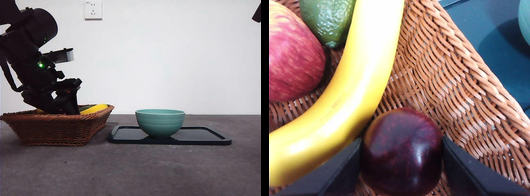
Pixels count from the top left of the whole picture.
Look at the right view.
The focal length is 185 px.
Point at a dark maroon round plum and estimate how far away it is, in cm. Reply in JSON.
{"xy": [401, 153], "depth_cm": 9.8}
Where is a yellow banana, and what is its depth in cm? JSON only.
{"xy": [351, 90], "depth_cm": 12.9}
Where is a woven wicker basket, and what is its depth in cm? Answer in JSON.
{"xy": [464, 94], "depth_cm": 14.3}
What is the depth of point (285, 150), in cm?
10.9
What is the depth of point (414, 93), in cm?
18.2
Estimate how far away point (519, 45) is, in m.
0.208
